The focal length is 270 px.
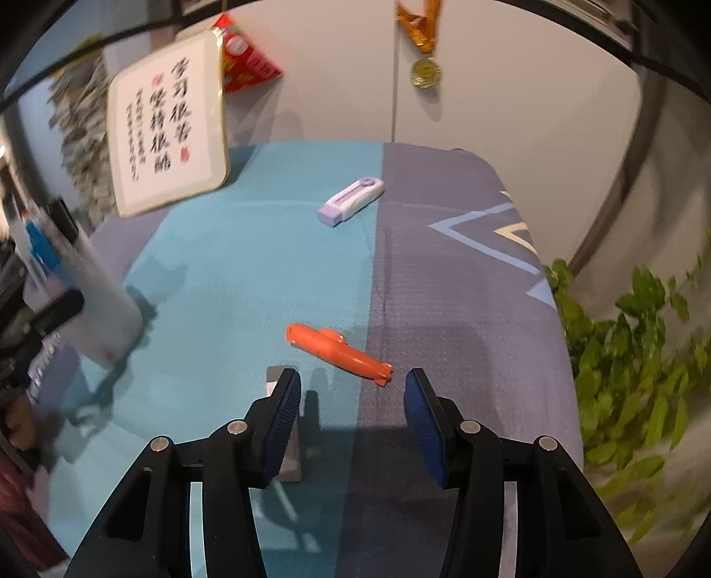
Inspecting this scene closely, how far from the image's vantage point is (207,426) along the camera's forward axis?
0.13m

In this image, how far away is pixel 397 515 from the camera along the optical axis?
0.348 ft

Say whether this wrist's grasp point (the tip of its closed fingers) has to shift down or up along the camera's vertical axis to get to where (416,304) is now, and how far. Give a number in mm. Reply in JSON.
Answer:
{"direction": "up", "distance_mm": 36}

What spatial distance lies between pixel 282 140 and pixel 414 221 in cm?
48.1

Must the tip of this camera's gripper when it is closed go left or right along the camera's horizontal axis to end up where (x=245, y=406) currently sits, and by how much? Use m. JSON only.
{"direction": "left", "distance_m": 0.064}

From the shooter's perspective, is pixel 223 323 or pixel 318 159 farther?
pixel 318 159

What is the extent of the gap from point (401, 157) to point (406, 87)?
226 millimetres

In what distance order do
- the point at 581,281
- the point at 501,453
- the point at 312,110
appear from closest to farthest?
the point at 501,453 → the point at 312,110 → the point at 581,281

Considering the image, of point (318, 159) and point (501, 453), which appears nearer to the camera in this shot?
point (501, 453)

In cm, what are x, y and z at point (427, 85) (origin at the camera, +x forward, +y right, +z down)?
(36.7, 13.6, -39.8)

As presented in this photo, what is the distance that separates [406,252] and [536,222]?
0.54 m

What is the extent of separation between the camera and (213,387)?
150mm

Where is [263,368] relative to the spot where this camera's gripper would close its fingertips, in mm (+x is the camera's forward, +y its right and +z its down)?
(30, -56, 3)

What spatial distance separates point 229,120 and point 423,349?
670mm

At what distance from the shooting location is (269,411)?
0.09 meters

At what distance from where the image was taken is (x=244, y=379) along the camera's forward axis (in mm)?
154

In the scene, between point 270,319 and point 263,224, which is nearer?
point 270,319

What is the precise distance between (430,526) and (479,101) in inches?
23.75

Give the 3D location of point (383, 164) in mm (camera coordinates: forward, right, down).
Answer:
(313, 39, -177)

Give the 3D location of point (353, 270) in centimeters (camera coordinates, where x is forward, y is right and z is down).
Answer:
(20.6, 0.0, -2.6)

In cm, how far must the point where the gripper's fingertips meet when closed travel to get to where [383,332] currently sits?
5.1

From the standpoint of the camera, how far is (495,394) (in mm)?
144

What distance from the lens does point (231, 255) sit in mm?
219

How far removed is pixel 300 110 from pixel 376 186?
0.40 metres

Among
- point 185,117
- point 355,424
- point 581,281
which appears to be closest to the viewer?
point 355,424

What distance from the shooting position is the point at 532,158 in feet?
1.40

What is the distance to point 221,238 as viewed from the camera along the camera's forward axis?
23.5 centimetres
